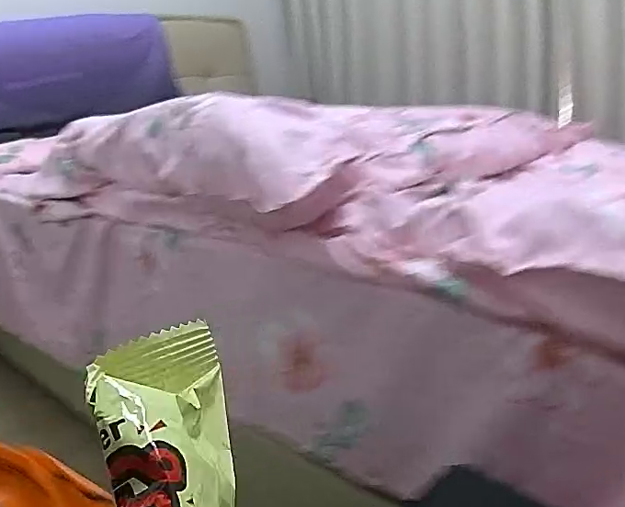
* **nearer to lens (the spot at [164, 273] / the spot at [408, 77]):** spot at [164, 273]
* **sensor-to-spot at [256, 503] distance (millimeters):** 821
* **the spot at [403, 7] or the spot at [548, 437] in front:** spot at [548, 437]
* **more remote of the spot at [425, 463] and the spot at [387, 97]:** spot at [387, 97]
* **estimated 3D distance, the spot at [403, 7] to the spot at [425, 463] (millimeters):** 2266
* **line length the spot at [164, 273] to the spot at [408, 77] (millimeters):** 1959
